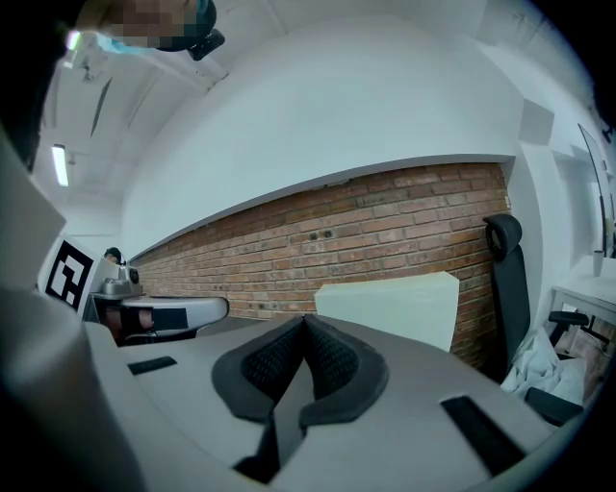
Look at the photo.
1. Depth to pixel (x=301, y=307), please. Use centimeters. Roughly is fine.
about 73 cm
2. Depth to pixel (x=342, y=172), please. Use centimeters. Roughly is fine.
about 54 cm
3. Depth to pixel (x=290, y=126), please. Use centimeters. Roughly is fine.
about 59 cm
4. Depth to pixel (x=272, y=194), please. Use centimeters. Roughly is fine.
about 65 cm
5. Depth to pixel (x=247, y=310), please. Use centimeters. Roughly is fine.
about 84 cm
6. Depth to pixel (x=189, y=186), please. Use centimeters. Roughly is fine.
about 84 cm
